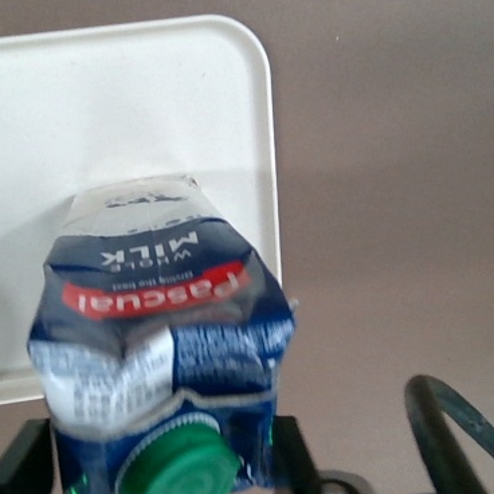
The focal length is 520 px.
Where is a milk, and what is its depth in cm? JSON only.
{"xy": [159, 365], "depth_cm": 13.1}
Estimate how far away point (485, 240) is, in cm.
35.5
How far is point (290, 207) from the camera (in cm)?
33.2
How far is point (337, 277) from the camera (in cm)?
35.1
